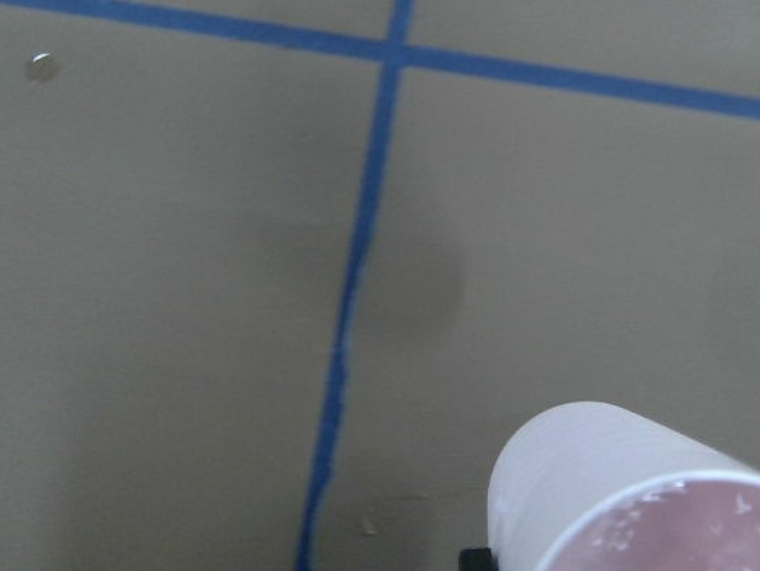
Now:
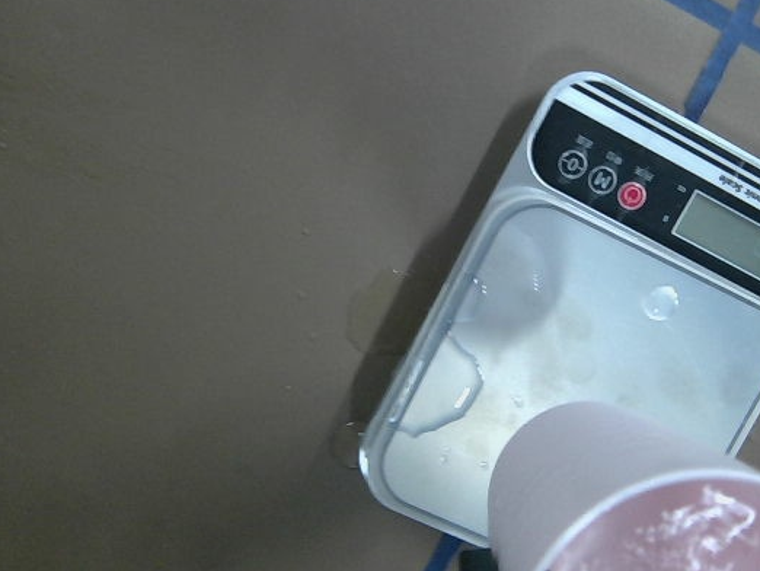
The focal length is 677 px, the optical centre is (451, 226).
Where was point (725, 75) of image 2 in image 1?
out of view
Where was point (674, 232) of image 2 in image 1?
out of view
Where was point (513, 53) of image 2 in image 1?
out of view
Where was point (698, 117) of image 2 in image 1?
out of view
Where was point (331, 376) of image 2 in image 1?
out of view
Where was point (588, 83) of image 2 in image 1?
out of view
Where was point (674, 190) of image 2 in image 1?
out of view
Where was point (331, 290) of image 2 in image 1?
out of view
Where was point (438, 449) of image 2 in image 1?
out of view
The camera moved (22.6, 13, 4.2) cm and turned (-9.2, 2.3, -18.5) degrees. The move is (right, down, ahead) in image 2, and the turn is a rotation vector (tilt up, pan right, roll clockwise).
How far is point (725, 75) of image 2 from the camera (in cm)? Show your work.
In image 1: out of view, so can't triangulate
Depth ≈ 30.3 cm
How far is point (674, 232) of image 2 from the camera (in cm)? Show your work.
In image 1: out of view, so can't triangulate
Depth ≈ 29.1 cm
